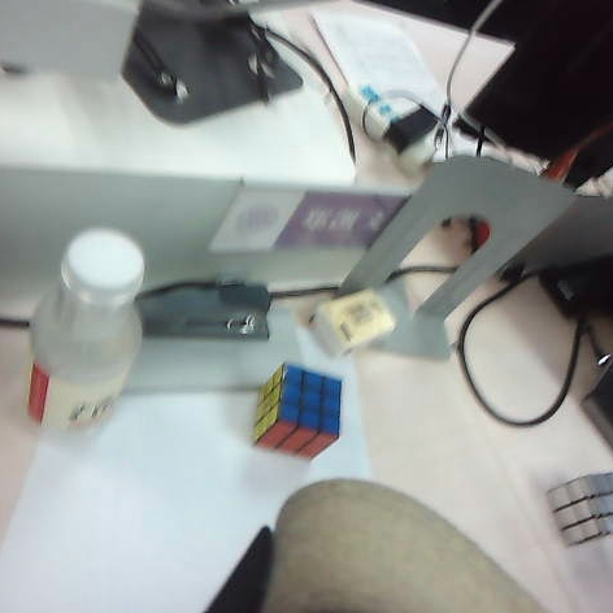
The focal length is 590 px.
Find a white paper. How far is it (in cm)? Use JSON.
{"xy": [138, 514], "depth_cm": 44.4}
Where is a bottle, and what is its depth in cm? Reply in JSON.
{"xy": [86, 327], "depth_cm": 35.3}
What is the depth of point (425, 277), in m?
0.76
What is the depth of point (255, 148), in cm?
67.3
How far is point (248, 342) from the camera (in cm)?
57.4
